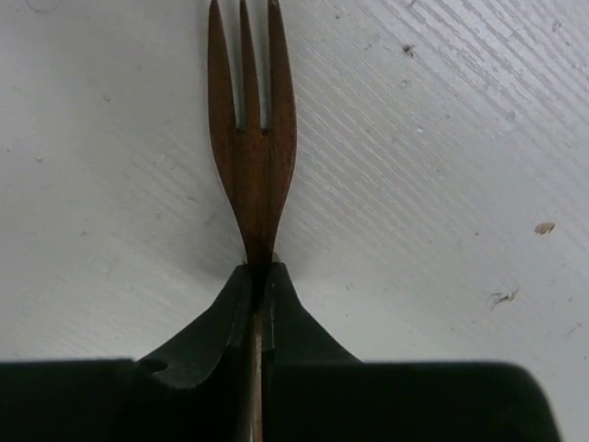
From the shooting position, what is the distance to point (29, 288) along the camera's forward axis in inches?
5.98

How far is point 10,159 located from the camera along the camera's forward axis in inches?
5.19

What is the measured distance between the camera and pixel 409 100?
0.126 metres

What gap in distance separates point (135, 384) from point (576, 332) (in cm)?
16.7

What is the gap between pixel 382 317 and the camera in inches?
6.20

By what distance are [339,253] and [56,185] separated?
0.286ft

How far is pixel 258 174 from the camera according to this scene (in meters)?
0.131

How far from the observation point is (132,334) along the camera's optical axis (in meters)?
0.161

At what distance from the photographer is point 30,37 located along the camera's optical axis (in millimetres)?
117

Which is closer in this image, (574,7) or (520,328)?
(574,7)

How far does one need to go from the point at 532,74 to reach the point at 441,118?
0.083 ft

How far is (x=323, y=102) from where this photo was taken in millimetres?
126

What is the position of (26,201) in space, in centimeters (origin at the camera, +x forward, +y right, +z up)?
(13.8, -8.1, 0.6)

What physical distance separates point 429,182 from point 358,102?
1.25 inches

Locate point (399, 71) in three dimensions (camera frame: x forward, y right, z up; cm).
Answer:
(12.3, 2.7, 3.9)

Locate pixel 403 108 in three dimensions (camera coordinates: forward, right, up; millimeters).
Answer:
(127, 29, 30)

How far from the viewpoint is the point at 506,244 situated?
14.5cm

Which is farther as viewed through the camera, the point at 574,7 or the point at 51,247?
the point at 51,247

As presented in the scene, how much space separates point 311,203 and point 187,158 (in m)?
0.038

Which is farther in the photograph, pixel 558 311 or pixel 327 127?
pixel 558 311
